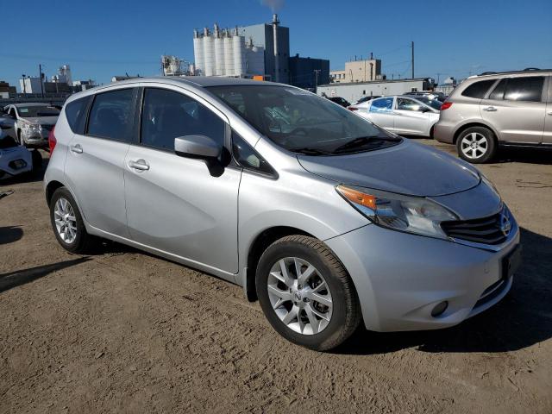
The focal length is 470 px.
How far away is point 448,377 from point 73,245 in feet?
11.9

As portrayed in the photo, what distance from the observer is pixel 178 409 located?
2.40 metres

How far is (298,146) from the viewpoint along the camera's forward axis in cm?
310

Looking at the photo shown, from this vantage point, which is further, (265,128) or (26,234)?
(26,234)

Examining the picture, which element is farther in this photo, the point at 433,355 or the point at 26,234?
the point at 26,234

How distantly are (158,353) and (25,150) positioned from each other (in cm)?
827

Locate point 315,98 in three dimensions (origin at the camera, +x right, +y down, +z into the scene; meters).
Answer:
(0.35, -0.97, 4.19)

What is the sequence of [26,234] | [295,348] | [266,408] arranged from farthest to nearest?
[26,234], [295,348], [266,408]

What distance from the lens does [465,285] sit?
2.49 meters

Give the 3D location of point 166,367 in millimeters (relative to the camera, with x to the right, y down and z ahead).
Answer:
(-643, 947, 2756)

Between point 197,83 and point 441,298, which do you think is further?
point 197,83

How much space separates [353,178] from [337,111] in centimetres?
151

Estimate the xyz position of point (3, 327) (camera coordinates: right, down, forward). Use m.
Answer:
(-1.93, 0.85, 3.30)

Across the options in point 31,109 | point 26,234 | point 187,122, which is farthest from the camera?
point 31,109

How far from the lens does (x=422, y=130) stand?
13.6 metres

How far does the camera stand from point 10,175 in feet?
30.2

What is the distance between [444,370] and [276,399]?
98 cm

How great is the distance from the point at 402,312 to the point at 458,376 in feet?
1.65

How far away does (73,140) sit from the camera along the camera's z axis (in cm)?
443

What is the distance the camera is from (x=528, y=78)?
8625mm

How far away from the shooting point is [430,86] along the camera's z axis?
47.9m

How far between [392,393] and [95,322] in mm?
2096

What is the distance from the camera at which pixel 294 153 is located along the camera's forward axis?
296 centimetres
